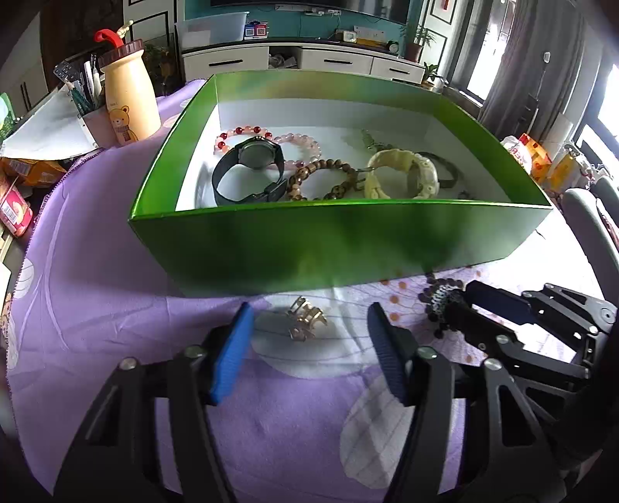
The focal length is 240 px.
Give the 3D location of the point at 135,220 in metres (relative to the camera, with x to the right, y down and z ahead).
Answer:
(-0.065, -0.009, 0.071)

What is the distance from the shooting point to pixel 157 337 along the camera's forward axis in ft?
0.367

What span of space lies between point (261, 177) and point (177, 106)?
26.3cm

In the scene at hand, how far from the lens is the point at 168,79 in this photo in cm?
115.8

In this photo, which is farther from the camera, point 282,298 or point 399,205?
point 282,298

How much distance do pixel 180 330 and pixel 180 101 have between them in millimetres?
382

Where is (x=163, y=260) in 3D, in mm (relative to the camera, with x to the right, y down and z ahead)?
(-67, 7, 94)

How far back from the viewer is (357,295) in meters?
0.143

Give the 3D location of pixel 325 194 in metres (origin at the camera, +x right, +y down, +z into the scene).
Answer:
(0.013, -0.041, 0.189)

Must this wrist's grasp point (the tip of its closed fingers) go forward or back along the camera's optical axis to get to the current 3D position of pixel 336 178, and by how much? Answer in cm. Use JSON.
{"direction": "forward", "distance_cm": 7.2}

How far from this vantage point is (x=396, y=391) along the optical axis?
6.8 cm

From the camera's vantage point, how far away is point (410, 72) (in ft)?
5.222

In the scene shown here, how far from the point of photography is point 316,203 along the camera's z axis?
0.267ft

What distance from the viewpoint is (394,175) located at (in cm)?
20.5

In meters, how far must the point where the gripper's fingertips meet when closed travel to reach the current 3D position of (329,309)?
0.013

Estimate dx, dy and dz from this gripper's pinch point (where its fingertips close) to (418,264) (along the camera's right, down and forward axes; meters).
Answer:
(0.068, -0.023, 0.007)

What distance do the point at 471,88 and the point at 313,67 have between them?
82.68 inches

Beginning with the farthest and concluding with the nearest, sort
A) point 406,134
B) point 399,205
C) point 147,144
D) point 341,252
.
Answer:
1. point 406,134
2. point 147,144
3. point 341,252
4. point 399,205

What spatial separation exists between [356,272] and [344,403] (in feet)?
0.243

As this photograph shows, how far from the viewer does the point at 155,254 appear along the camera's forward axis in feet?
0.293

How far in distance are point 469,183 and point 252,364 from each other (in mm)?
268

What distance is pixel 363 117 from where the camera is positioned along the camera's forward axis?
0.253m

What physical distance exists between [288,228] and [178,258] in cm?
5.2

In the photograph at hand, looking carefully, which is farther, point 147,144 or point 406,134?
point 406,134

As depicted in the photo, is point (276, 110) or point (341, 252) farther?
point (276, 110)

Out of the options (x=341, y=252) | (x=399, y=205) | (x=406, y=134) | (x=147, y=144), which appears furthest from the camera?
(x=406, y=134)

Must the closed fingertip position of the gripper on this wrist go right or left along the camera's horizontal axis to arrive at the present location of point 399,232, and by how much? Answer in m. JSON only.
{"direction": "right", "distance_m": 0.041}
